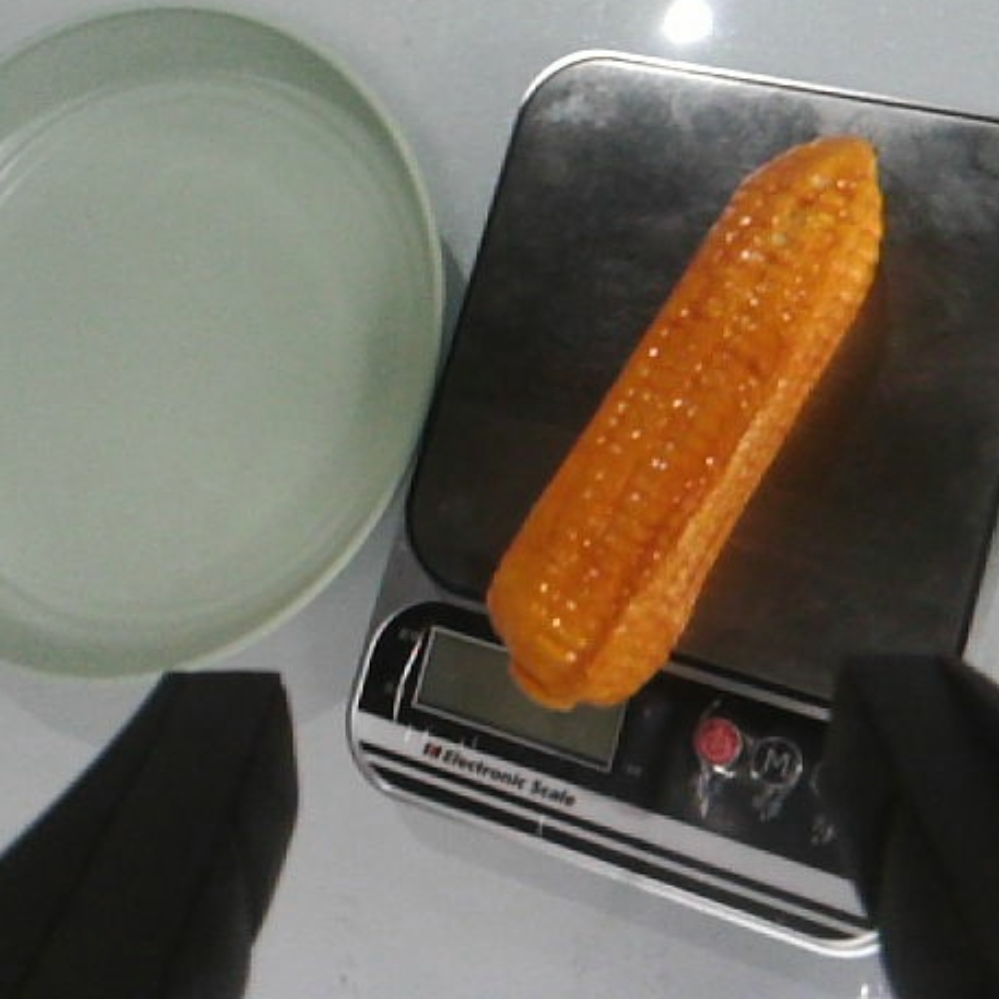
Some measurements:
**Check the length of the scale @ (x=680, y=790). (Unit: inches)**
7.8 in.

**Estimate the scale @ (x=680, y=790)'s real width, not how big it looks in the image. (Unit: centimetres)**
13.7 cm.

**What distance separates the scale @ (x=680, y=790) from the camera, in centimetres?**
26.4 cm.

